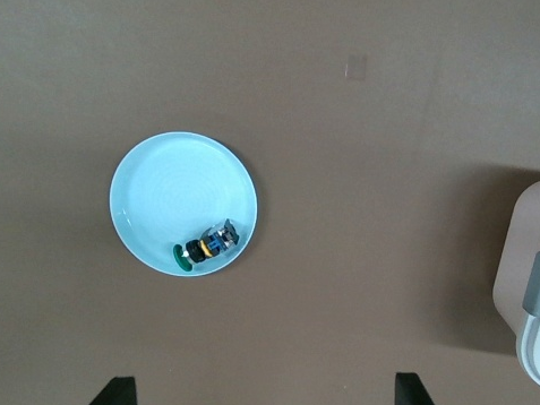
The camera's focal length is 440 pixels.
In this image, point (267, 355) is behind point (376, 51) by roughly 88 millimetres.
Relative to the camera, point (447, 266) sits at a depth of 565 millimetres.
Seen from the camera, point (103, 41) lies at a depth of 541 millimetres.
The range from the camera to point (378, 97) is 529 millimetres.
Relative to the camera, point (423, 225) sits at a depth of 556 millimetres.
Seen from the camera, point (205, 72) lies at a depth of 539 millimetres.
